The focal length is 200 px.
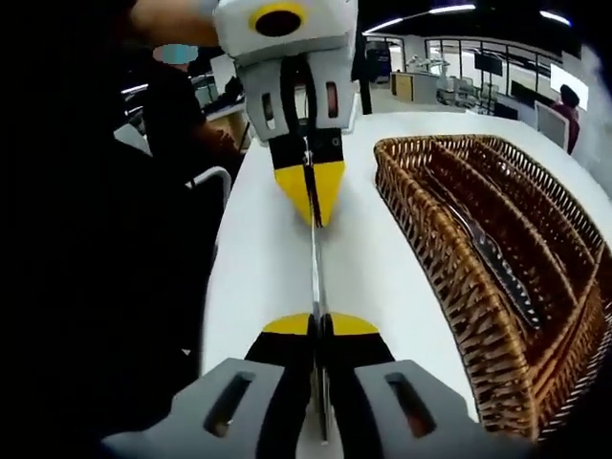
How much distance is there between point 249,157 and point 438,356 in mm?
428

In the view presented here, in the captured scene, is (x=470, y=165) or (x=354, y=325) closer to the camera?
(x=354, y=325)

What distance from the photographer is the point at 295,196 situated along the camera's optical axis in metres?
0.142

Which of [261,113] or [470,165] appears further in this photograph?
[470,165]

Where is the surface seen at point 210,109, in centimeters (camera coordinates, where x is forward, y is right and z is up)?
(158.6, -106.9, 113.7)

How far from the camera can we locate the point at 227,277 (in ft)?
0.565

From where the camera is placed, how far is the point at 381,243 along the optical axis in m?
0.173

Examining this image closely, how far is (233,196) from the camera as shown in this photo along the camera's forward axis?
0.278 m

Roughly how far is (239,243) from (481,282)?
0.211m

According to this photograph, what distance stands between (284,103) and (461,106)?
19.587 feet

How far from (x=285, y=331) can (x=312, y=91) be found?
14.2 centimetres

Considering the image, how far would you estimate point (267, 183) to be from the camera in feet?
0.938

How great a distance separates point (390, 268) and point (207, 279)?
170 mm

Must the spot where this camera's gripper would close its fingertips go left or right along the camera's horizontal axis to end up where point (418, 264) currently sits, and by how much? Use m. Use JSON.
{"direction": "right", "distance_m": 0.072}

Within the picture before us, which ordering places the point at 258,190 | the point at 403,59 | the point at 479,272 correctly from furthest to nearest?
the point at 403,59, the point at 258,190, the point at 479,272

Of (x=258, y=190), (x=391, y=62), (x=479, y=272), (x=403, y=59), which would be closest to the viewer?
(x=479, y=272)

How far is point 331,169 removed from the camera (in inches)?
5.19

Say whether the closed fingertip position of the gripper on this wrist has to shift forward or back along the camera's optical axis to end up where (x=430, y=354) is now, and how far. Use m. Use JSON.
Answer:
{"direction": "back", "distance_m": 0.031}

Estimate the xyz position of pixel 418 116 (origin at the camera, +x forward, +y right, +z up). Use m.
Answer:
(0.453, 0.278, 0.296)

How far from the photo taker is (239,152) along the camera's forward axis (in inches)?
30.31

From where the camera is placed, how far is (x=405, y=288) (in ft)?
0.451

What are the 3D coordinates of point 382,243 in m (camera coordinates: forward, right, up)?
(0.173, 0.057, -0.018)

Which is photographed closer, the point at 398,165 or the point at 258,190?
the point at 398,165

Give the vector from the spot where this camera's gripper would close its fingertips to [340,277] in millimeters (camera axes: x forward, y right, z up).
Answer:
(28, 7, 12)

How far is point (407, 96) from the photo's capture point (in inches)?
153.63

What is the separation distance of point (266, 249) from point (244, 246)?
2.7 centimetres

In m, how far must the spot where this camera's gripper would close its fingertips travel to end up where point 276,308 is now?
0.047
